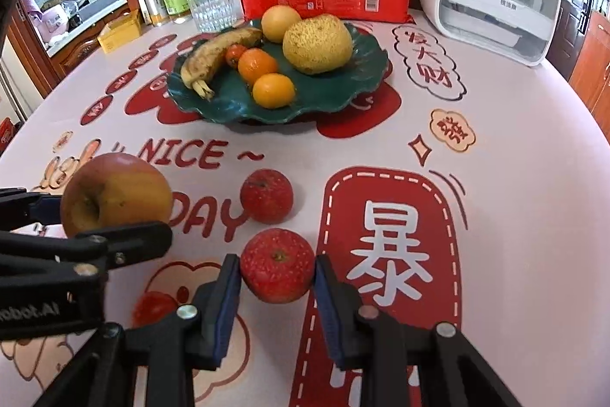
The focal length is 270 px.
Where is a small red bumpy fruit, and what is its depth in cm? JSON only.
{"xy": [276, 262], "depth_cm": 10.7}
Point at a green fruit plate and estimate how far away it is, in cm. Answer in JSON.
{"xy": [327, 92], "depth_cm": 22.1}
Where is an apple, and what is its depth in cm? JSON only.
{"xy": [117, 188], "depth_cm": 11.1}
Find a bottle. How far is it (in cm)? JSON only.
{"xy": [177, 2], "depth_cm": 41.9}
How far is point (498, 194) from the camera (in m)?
0.153
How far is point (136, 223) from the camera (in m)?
0.108
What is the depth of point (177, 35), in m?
0.405
